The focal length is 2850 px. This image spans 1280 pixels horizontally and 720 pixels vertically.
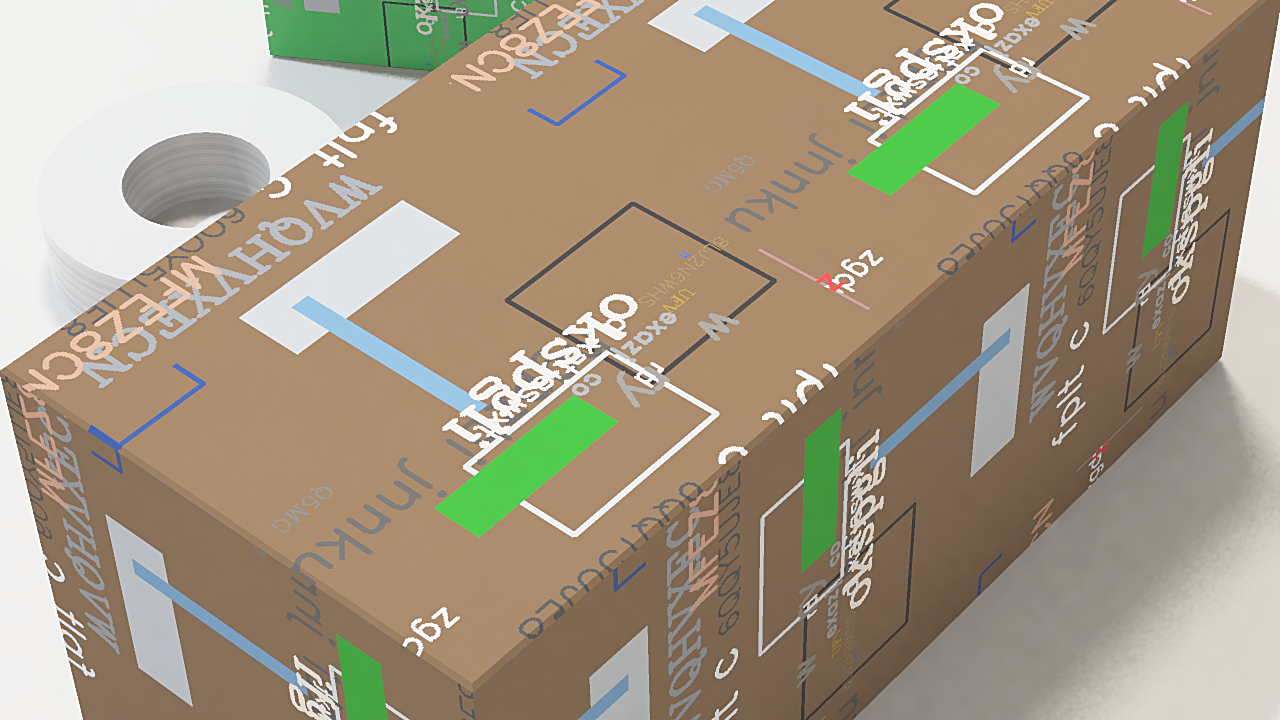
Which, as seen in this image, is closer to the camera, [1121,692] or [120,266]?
[1121,692]

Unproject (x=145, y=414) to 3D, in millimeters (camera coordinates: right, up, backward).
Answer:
(-78, -9, -451)

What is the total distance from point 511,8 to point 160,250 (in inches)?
4.20

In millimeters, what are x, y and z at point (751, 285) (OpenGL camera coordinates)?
(18, 12, -470)

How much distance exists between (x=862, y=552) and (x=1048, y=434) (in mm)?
61

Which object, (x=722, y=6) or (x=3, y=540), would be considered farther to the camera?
(x=3, y=540)

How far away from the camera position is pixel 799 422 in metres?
0.453

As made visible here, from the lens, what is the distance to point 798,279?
0.471 m

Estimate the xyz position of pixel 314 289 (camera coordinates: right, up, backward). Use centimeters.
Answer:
(-5.4, 1.2, -47.2)

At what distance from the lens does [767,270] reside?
0.473 m

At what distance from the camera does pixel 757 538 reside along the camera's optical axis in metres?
0.460

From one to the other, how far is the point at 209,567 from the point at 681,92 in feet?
0.411

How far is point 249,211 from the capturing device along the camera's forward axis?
486 mm

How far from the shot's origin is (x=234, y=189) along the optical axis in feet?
2.087

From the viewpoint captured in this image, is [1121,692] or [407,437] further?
[1121,692]

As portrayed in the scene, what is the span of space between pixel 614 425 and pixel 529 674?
4.7cm

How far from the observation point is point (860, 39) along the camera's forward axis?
1.699 ft

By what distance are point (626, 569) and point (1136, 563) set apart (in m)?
0.159

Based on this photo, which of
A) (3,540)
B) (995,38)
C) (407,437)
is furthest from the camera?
(3,540)

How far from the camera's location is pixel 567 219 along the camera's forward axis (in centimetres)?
48.3

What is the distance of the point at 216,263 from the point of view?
1.564ft

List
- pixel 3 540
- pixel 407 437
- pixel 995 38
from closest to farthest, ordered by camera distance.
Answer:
pixel 407 437
pixel 995 38
pixel 3 540

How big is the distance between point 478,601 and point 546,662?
14 mm
